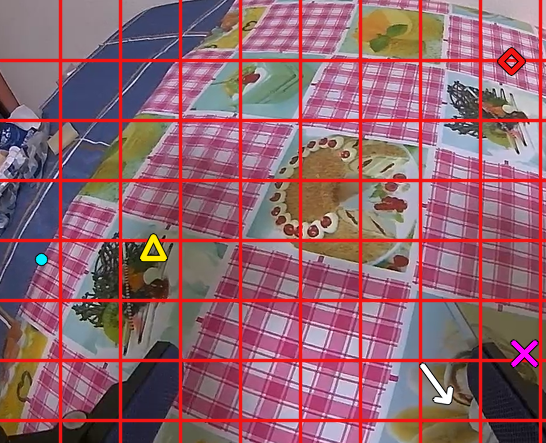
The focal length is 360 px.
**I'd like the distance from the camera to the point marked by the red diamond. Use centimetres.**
30.4

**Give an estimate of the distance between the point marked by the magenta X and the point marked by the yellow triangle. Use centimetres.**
27.1

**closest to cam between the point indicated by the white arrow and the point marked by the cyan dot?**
point indicated by the white arrow

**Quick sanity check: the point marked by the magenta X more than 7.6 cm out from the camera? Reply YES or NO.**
YES

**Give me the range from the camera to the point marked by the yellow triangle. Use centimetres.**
26.5

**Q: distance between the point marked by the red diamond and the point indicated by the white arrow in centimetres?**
36.3

